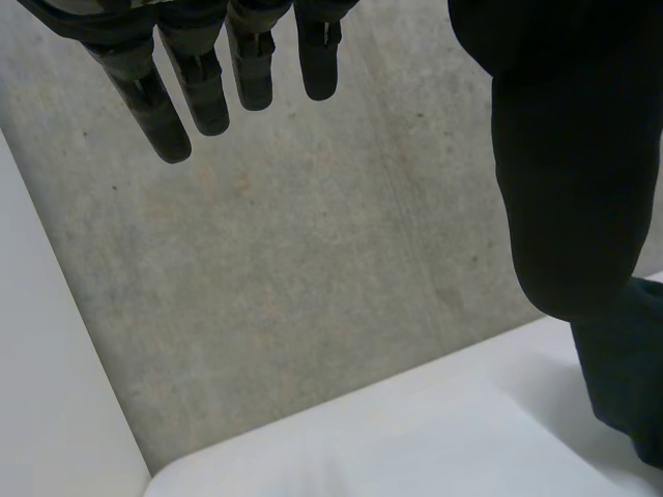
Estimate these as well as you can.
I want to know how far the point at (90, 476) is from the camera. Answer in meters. approx. 0.542 m
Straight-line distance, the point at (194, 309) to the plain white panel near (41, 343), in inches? approx. 8.4 in
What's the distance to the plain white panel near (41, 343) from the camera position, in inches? approx. 21.4 in
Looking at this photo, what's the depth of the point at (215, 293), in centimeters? approx. 68.5 cm
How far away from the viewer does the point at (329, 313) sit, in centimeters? approx. 71.4 cm
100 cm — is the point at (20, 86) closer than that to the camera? yep
